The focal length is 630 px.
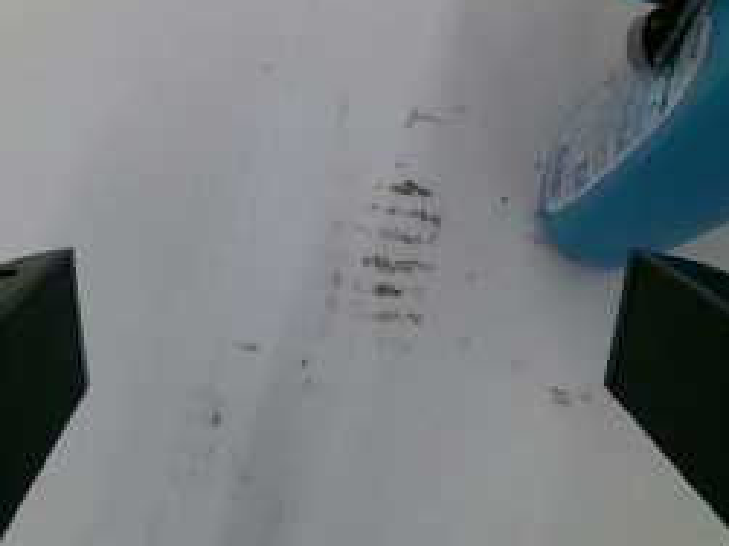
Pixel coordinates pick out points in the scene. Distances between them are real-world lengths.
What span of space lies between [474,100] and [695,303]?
0.674ft

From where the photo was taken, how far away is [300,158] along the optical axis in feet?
0.887

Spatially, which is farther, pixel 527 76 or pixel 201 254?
pixel 527 76

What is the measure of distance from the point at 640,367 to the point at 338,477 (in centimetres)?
16.4

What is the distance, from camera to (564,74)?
0.288m

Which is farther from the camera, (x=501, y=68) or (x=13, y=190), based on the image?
(x=501, y=68)

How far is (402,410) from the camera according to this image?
253mm

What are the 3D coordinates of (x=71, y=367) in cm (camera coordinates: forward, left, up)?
(10.1, 4.9, -1.6)

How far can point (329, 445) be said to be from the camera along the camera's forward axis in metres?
0.248

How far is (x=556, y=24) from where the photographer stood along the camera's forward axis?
29.3 centimetres

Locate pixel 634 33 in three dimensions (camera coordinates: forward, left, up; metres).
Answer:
(0.201, -0.081, 0.073)

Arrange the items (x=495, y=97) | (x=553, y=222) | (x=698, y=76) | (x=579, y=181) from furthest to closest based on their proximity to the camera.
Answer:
(x=495, y=97) > (x=553, y=222) > (x=579, y=181) > (x=698, y=76)

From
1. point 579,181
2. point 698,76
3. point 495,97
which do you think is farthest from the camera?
point 495,97

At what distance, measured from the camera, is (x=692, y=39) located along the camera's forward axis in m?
0.178

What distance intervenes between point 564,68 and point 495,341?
12.6 centimetres

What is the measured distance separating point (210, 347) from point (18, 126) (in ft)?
0.432

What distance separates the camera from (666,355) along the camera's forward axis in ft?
0.324

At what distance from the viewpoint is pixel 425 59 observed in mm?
284

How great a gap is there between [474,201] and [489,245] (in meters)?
0.020

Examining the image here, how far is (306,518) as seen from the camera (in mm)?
242

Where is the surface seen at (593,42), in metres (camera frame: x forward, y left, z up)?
(0.292, -0.101, 0.103)
